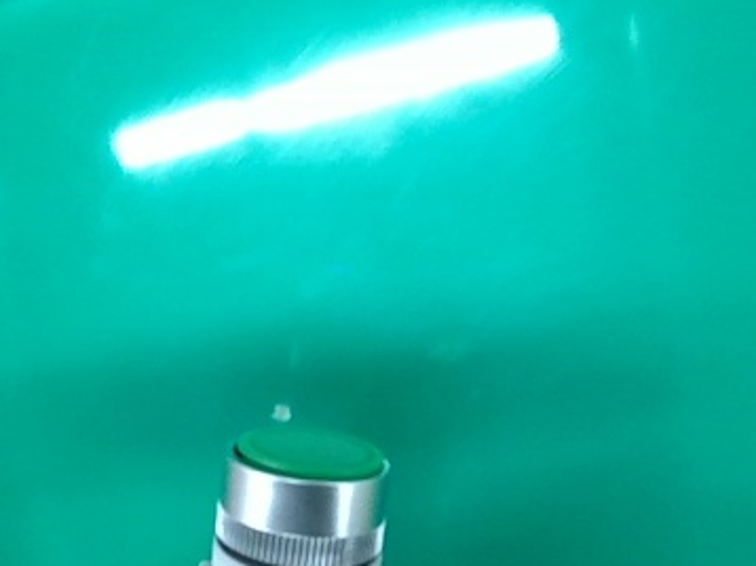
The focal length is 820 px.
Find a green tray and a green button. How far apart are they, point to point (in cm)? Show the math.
Green tray: at (588, 199), depth ≈ 19.4 cm
Green button: at (303, 453), depth ≈ 13.7 cm
Difference in the image plane ≈ 8.7 cm
Depth difference = 19.4 - 13.7 = 5.7 cm
Distance = √(difference in the image plane² + depth difference²) = √(8.7² + 5.7²) = 10.4 cm
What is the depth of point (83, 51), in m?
0.19
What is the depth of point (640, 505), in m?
0.21
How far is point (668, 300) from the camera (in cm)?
19.8
